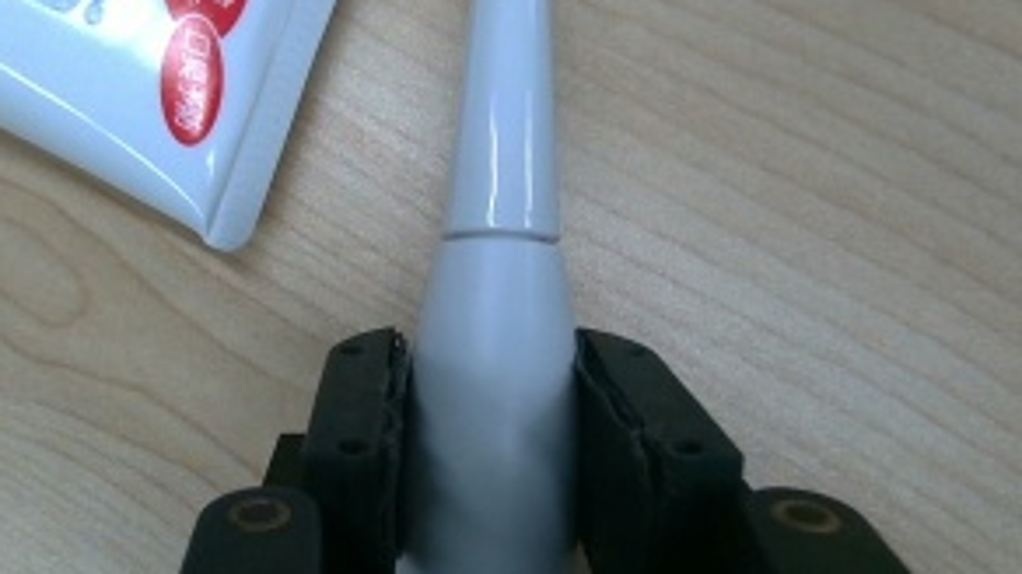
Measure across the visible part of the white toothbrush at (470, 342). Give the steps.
Actual span ≈ 1.8 cm
Edges: (413, 340), (571, 348)
Span in the image = √((571 - 413)² + (348 - 340)²) = 158 px
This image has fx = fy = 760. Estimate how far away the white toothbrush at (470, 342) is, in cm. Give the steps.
Depth = focal length × actual span / span in the image = 760 × 1.8 / 158 = 8.7 cm
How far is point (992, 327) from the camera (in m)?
0.11
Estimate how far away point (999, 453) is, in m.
0.11
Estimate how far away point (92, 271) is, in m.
0.12
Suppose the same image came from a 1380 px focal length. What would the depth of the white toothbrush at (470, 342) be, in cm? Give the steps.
Depth = focal length × actual span / span in the image = 1380 × 1.8 / 158 = 15.7 cm
